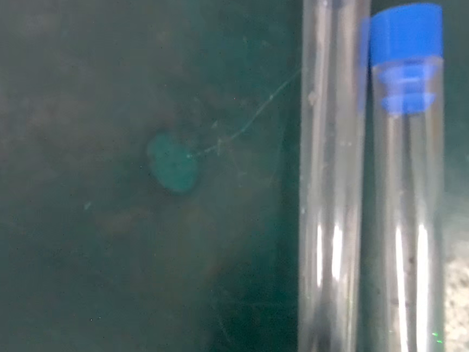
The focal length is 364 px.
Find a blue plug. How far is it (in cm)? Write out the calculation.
Location: (406, 30)
Edges: (370, 59), (442, 59)
Size in the image = 442 − 370 = 72 px
Real size ≈ 1.5 cm
Depth = focal length × real size ÷ size in the image = 364 × 1.5 ÷ 72 = 7.6 cm
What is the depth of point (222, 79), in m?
0.089
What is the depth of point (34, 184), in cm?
9.4
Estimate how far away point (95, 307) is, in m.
0.097
